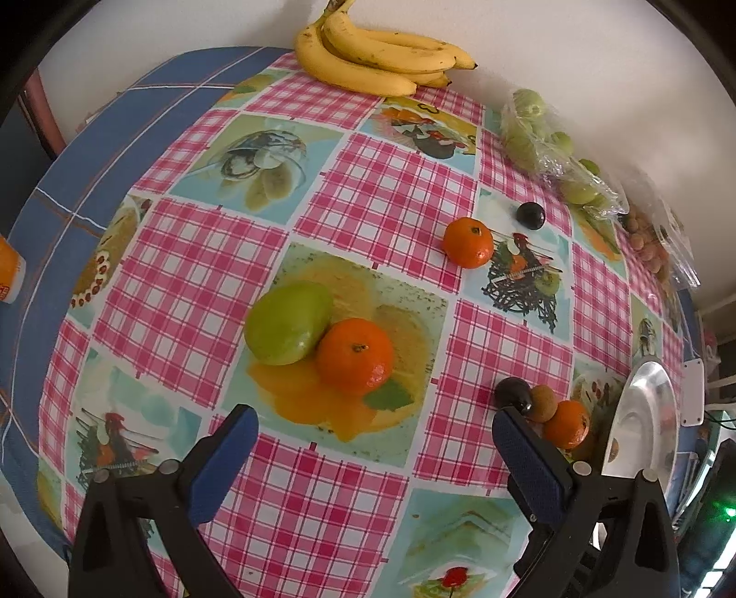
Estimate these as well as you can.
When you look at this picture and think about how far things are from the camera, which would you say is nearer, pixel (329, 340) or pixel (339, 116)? I'd say pixel (329, 340).
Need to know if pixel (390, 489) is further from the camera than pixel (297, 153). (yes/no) no
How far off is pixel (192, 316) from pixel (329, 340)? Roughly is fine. About 9 centimeters apart.
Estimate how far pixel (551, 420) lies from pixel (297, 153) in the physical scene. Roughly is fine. Roughly 29 centimeters.
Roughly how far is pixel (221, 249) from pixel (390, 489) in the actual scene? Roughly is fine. The distance is about 19 centimeters.
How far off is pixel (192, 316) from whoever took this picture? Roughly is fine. I'd estimate 15 centimeters.
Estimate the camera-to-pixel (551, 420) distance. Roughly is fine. 17 centimeters or so.
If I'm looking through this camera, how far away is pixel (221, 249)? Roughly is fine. Its depth is about 17 centimeters.
